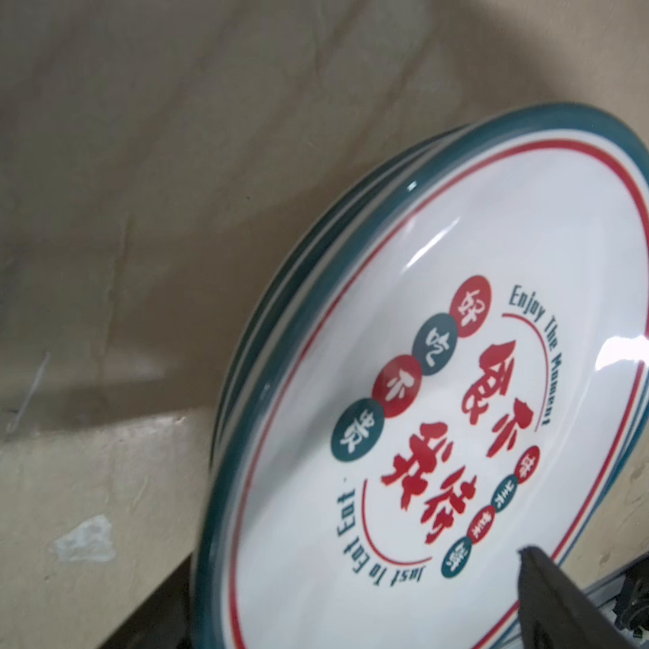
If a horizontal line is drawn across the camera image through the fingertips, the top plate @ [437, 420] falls above it.
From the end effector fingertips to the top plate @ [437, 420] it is 6 centimeters.
